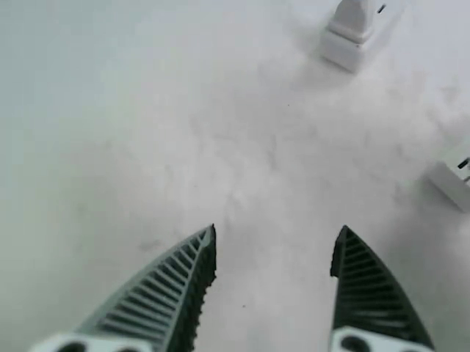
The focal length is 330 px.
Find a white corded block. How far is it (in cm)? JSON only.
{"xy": [361, 25], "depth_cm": 18.0}
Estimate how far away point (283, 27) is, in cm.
21.5
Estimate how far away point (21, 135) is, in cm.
24.5
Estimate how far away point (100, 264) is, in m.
0.20
